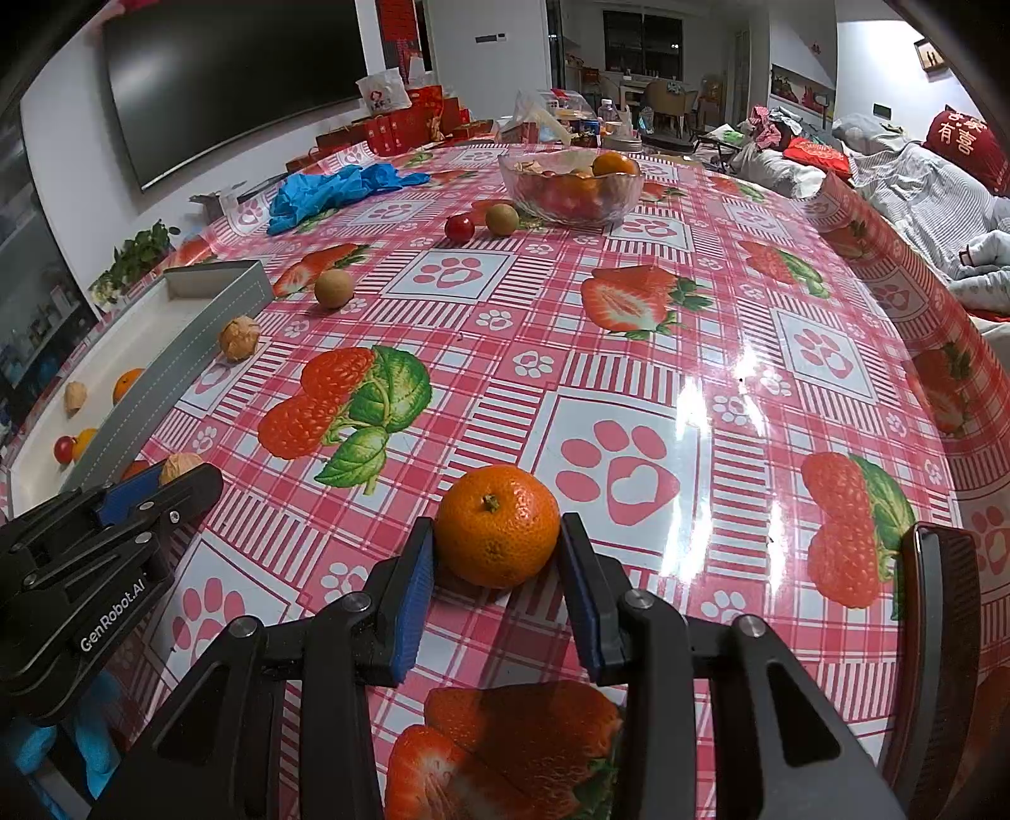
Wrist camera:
[INFO] the orange located at (x=499, y=519) est. width: 1.4 inches
[INFO] farthest of the cherry tomato located at (x=457, y=226) and the brown fruit located at (x=334, y=286): the cherry tomato
[INFO] camera depth of the orange located at (x=499, y=519): 4.1 inches
[INFO] the brown fruit located at (x=334, y=286)–the cherry tomato located at (x=457, y=226) distance: 4.2 inches
